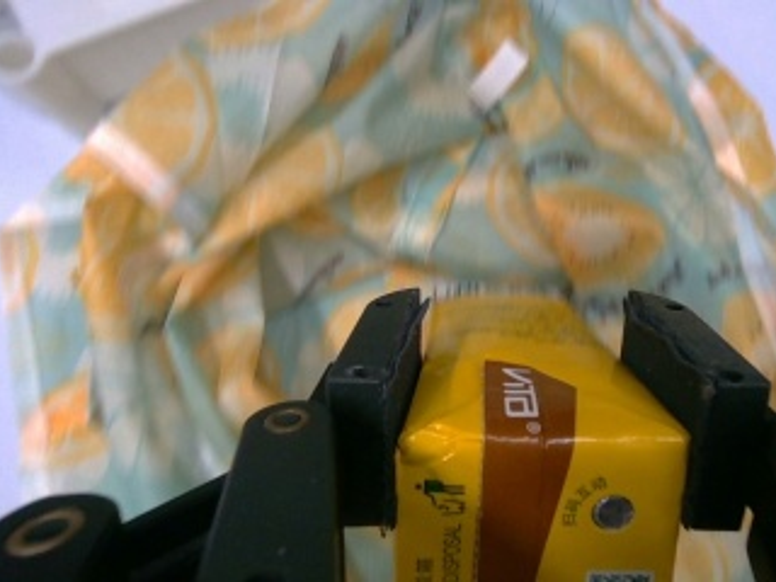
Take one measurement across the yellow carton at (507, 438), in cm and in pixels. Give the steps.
Real size ≈ 3.9 cm
Edge pixels: (401, 438), (685, 438)
Size in the image = 685 − 401 = 284 px
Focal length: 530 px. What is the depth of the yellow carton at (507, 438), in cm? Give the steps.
Depth = focal length × real size / size in the image = 530 × 3.9 / 284 = 7.3 cm
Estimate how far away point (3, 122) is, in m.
0.197
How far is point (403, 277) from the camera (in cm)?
19.4
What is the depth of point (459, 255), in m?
0.182
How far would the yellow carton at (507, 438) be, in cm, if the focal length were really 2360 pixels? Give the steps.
Depth = focal length × real size / size in the image = 2360 × 3.9 / 284 = 32.4 cm
